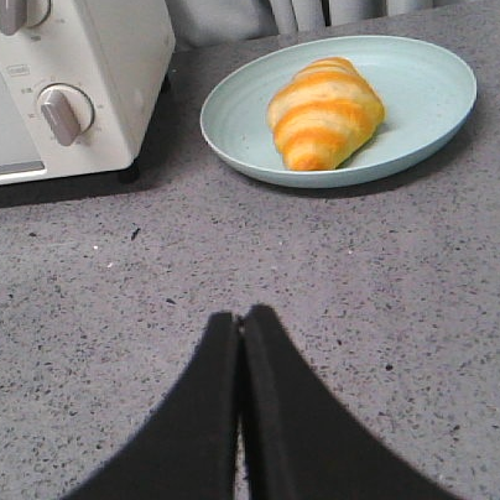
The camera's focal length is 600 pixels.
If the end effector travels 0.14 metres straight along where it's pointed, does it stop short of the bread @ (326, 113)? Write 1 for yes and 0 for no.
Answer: 1
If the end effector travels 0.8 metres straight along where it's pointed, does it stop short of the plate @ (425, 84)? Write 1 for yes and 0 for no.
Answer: 0
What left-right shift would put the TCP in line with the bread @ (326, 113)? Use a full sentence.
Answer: Taken left-right from the claw, the bread @ (326, 113) is located 5.9 centimetres to the right.
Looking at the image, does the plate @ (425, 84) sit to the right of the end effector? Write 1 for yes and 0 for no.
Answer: 1
